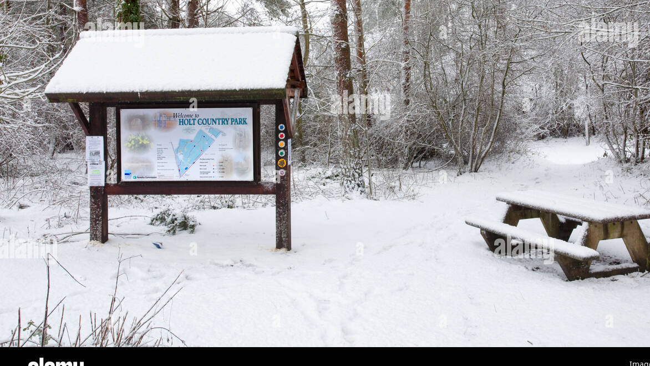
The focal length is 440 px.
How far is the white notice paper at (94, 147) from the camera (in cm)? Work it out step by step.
Endpoints: (94, 135), (94, 162)
True size ≈ 30.9 cm
Apparent size = 162 - 135 = 27 px
Depth = focal length × true size / apparent size = 440 × 30.9 / 27 = 503.6 cm
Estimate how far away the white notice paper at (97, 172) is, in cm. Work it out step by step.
Endpoints: (96, 161), (96, 186)
True size ≈ 28.8 cm
Apparent size = 186 - 161 = 25 px
Depth = focal length × true size / apparent size = 440 × 28.8 / 25 = 506.9 cm
